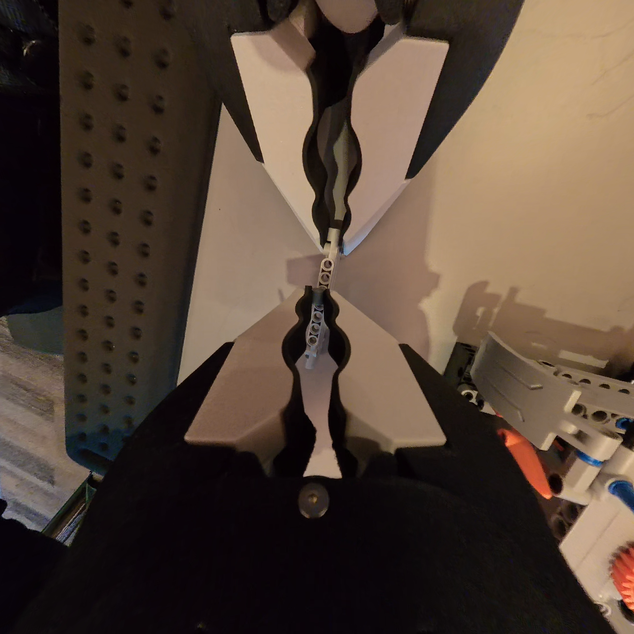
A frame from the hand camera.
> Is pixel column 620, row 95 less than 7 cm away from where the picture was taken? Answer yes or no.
no
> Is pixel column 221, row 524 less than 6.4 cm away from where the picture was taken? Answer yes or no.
yes
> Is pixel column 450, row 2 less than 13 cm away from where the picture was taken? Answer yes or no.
yes
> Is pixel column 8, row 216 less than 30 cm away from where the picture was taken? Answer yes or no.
yes
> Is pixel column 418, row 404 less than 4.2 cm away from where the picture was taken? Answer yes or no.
no
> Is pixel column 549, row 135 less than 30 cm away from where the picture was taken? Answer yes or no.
yes
